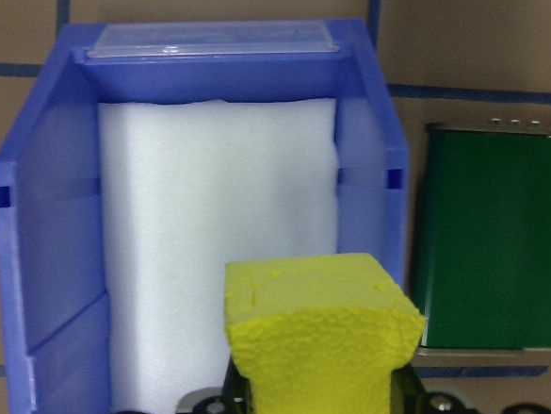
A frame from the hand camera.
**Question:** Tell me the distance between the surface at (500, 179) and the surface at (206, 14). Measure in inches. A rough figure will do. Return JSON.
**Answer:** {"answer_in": 9}

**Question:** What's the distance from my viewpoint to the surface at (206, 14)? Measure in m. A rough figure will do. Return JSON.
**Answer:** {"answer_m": 0.31}

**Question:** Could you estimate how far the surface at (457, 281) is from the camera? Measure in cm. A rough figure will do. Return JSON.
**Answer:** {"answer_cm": 31}

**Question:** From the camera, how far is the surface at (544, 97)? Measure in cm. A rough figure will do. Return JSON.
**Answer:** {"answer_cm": 33}

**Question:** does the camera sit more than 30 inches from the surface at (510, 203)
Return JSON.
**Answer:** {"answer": false}

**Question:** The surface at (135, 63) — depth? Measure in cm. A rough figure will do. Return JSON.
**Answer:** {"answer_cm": 26}

